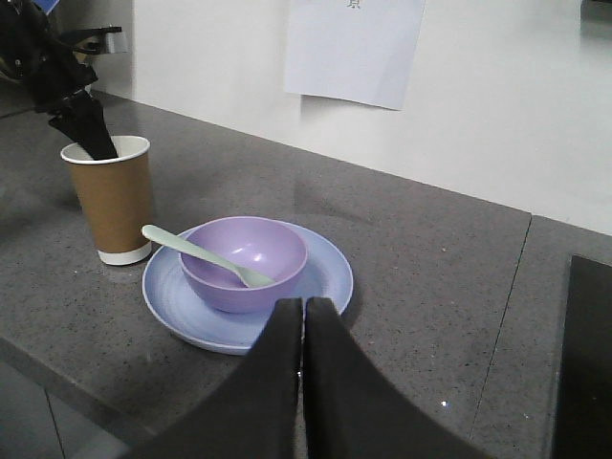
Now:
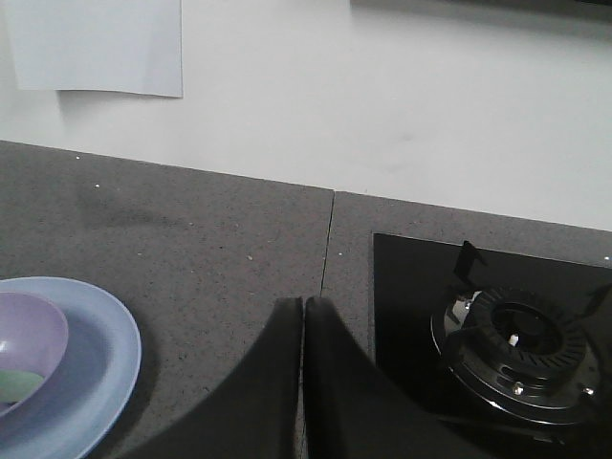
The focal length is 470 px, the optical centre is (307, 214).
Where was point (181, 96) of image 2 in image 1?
[400, 109]
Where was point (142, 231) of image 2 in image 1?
[352, 213]
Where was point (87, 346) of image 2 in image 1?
[309, 277]
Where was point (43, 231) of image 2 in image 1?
[279, 198]
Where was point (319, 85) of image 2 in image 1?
[536, 108]
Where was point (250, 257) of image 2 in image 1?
[443, 249]
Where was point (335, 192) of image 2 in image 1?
[533, 215]
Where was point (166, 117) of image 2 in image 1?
[385, 127]
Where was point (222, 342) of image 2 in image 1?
[414, 304]
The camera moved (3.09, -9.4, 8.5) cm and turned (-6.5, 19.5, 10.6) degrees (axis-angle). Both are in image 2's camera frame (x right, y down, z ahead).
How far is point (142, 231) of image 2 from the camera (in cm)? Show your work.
Same point in image 1: (352, 213)
Lens distortion: small
Corrected for the turn = (352, 213) rotated by (6.5, -19.5, -10.6) degrees = (184, 165)
Disparity in y = 165 - 231 = -66 px
Pixels from centre = 165 - 214 = -49 px
Depth = (focal length * move down - pixels from centre * move ahead) / disparity = (470 * (-9.4) - (-49) * 8.5) / (-66) = (-4418 - (-416.5)) / (-66) = -4001.5 / (-66) = 60.6 cm
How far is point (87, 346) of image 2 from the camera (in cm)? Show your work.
Same point in image 1: (309, 277)
Lens distortion: small
Corrected for the turn = (309, 277) rotated by (6.5, -19.5, -10.6) degrees = (152, 239)
Disparity in y = 239 - 346 = -107 px
Pixels from centre = 239 - 214 = 25 px
Depth = (focal length * move down - pixels from centre * move ahead) / disparity = (470 * (-9.4) - 25 * 8.5) / (-107) = (-4418 - 212.5) / (-107) = -4630.5 / (-107) = 43.3 cm
